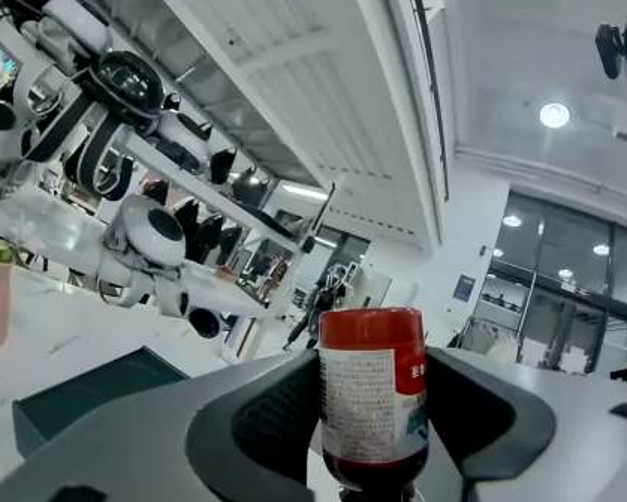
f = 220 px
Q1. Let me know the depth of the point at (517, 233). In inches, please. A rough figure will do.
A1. 130 in

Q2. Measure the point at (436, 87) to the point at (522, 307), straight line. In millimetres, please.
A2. 3954 mm

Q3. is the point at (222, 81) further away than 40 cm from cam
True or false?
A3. True

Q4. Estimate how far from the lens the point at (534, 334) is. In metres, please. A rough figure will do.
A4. 2.64 m

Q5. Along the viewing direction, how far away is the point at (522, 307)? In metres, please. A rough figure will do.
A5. 2.88 m

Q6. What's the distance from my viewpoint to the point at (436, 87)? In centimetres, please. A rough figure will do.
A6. 208 cm

